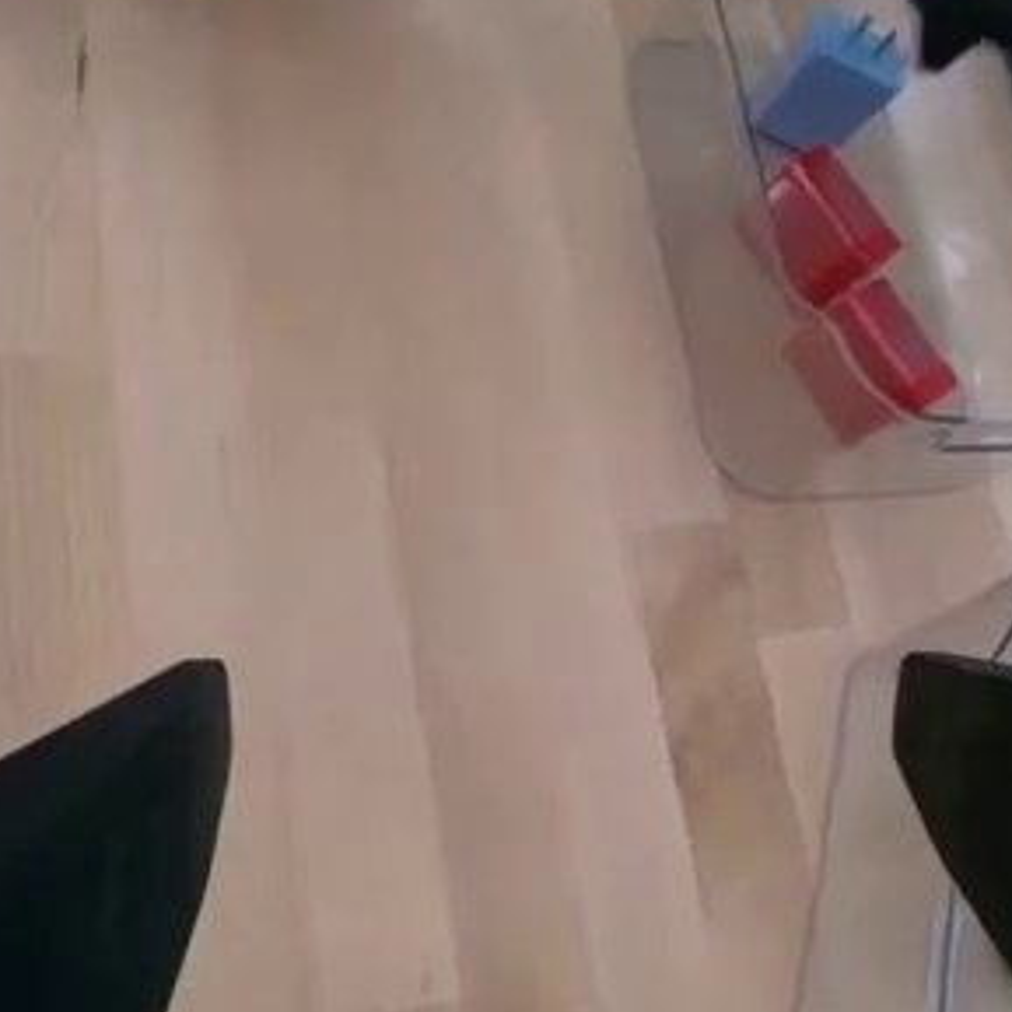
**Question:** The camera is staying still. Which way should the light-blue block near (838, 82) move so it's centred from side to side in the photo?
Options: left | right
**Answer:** left

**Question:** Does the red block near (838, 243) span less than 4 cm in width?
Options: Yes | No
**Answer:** No

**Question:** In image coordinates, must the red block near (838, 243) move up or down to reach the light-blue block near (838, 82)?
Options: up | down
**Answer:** up

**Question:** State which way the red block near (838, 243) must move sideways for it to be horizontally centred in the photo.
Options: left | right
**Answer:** left

